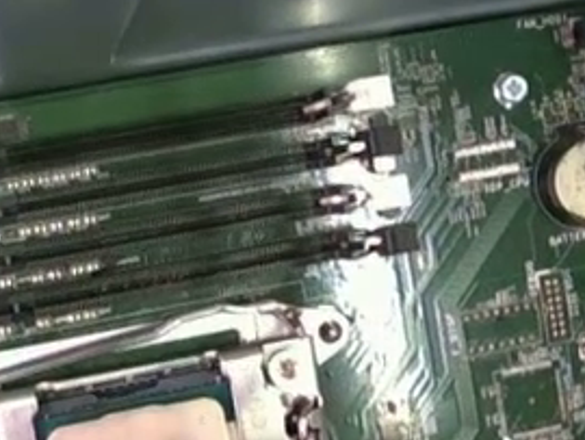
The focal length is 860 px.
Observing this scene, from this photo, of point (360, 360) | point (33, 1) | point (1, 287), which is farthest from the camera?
point (360, 360)

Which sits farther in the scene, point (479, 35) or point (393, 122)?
point (479, 35)

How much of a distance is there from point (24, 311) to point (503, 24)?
127mm

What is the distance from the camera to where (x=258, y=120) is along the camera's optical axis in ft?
0.62

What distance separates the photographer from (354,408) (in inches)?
7.83

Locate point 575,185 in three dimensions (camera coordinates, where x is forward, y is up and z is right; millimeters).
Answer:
(208, 8, 63)

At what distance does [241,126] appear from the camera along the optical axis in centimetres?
18.9

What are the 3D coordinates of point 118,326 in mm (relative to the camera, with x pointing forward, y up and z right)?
(182, -23, -38)

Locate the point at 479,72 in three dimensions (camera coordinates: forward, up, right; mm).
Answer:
(208, 34, 42)

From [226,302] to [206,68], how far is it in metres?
0.05

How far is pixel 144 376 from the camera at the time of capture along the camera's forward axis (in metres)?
0.18

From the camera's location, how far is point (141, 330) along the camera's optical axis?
18.3cm

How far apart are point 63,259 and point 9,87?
0.04m

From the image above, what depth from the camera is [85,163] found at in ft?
0.59

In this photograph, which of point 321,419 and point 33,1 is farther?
point 321,419

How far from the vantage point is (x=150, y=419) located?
0.18 metres

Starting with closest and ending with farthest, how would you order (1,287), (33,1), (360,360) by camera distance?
(33,1)
(1,287)
(360,360)

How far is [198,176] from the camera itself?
0.19 m

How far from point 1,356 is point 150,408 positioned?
3.4 cm

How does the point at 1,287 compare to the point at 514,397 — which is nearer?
the point at 1,287

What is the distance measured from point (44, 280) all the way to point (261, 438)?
2.27 inches

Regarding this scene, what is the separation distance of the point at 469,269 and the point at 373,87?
5.2 cm

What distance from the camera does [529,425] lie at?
21.1 centimetres
